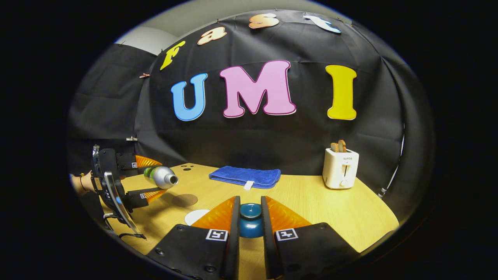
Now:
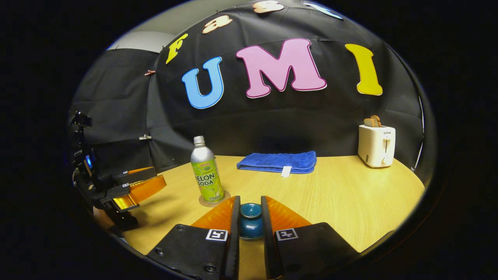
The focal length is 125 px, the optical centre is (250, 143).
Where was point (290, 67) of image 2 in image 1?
[265, 90]
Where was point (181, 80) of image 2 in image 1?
[170, 90]
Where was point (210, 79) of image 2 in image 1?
[194, 94]
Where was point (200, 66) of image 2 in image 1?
[188, 79]
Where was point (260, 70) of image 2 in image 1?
[238, 92]
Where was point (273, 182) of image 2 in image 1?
[235, 193]
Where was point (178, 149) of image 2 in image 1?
[160, 154]
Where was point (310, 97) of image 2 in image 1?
[280, 120]
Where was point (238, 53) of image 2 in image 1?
[221, 73]
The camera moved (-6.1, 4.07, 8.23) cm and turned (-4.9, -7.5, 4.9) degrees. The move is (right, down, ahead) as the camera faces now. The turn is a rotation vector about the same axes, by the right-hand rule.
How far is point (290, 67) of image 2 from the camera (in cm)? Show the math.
Same point in image 1: (265, 90)
Lens distortion: too large to triangulate
Depth by eye ≈ 44.2 cm
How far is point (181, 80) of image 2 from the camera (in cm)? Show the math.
Same point in image 1: (170, 90)
Lens distortion: too large to triangulate
Depth by eye ≈ 75.1 cm
